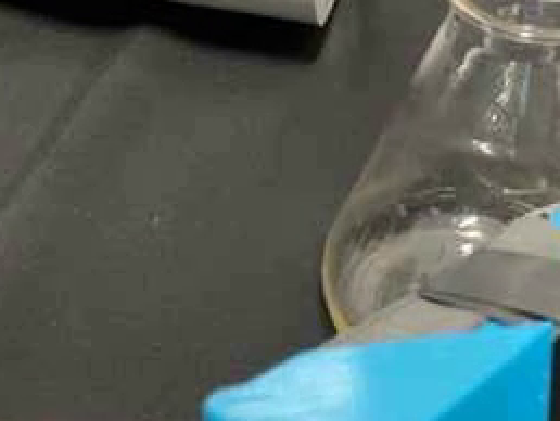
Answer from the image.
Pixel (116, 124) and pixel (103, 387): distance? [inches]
Pixel (116, 124) and pixel (103, 387) are 4.1 inches apart.

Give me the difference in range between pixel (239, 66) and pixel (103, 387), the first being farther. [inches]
Along the optical axis, pixel (239, 66) is offset behind pixel (103, 387) by 4.1 inches.

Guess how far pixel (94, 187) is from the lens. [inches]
Measured from the camera, pixel (94, 187) is 12.1 inches away.

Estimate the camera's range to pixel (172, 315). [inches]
The estimated depth of pixel (172, 315) from the camera is 10.7 inches.

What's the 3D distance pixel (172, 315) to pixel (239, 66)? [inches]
The direct distance between pixel (172, 315) and pixel (239, 66) works out to 4.7 inches.

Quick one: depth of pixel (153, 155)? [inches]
From where the picture was taken, pixel (153, 155) is about 12.6 inches away.

